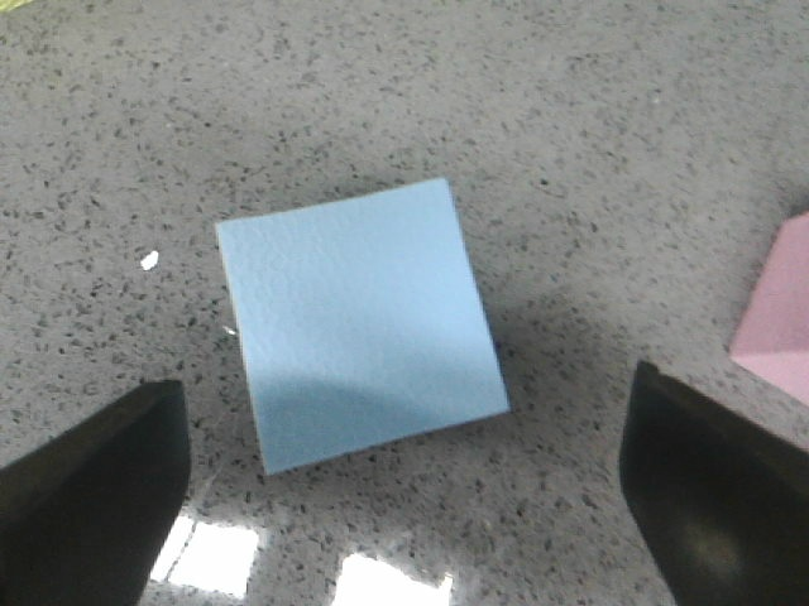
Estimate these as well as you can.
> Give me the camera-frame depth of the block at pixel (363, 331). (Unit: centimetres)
14.9 centimetres.
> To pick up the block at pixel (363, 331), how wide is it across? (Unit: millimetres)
58 millimetres.
